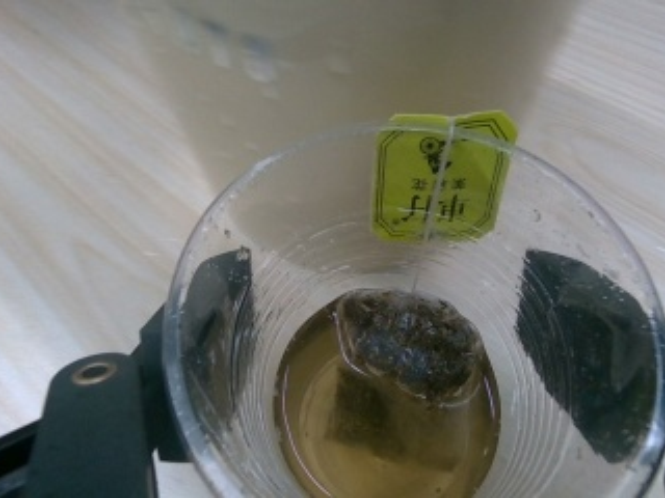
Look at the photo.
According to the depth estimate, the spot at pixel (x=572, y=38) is 0.27 m from the camera.
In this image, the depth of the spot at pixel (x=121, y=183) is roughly 0.20 m.
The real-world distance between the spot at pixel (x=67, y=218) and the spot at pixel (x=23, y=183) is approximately 0.03 m.
